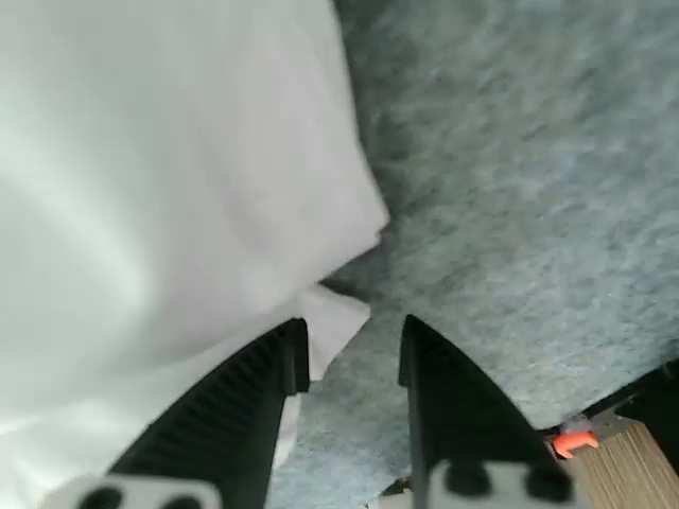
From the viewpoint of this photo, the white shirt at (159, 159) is 9.6 centimetres away.
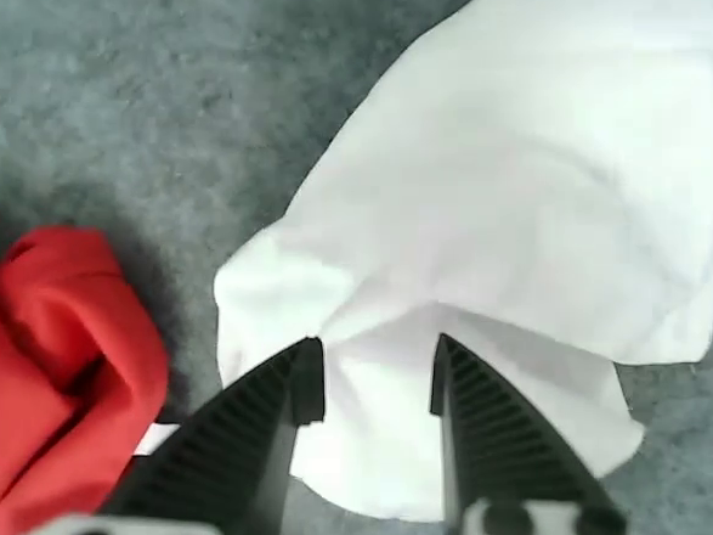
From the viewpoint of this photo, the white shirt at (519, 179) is 18.5 centimetres away.
